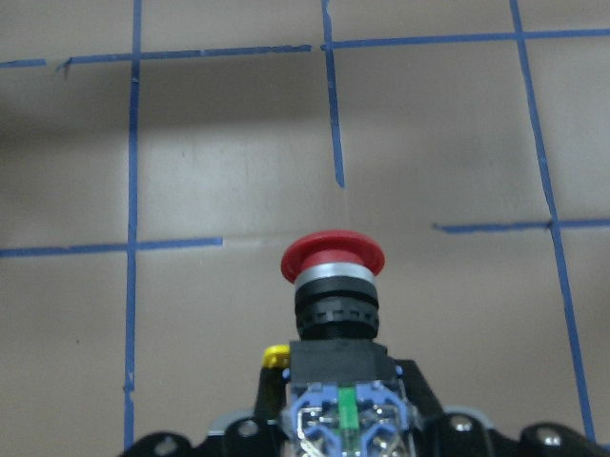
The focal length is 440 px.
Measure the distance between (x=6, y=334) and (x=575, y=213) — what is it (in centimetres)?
65.0

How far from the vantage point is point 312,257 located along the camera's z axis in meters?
0.17

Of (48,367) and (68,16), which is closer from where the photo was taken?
(48,367)

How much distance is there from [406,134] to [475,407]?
12.27 inches

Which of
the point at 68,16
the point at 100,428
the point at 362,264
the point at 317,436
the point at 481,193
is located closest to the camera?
the point at 317,436

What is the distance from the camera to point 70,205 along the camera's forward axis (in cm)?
51.0

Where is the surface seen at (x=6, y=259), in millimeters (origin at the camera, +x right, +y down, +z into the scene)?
(-338, 35, 497)

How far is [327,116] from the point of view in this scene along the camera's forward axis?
533 millimetres

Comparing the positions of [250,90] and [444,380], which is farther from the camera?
[250,90]

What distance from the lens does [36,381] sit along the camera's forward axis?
470 mm

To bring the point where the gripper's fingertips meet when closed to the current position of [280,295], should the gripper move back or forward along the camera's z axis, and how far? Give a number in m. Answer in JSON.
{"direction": "forward", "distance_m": 0.329}

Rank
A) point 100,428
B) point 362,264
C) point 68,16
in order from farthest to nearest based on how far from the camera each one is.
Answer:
point 68,16 > point 100,428 > point 362,264

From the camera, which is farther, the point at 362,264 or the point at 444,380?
the point at 444,380

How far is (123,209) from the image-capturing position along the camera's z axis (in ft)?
1.67

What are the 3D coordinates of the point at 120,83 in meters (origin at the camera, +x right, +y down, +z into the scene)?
(-0.228, -0.178, 0.542)

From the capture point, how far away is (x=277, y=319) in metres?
0.48

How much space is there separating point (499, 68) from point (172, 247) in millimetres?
449

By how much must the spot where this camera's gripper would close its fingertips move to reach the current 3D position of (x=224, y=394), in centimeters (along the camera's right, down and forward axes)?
(-9.9, 11.8, 30.7)

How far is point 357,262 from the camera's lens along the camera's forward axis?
0.539 feet

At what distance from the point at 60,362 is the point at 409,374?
454mm

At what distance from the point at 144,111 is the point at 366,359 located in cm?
49.0

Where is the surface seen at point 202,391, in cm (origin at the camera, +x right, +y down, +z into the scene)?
(-11.0, 17.3, 46.8)

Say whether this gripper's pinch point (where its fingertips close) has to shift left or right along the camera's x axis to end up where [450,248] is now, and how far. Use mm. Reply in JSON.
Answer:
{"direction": "right", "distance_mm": 150}

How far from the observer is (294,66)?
1.794ft

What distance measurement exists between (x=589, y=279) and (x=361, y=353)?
1.535 ft

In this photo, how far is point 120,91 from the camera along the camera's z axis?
540 mm

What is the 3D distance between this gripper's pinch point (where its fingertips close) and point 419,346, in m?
0.34
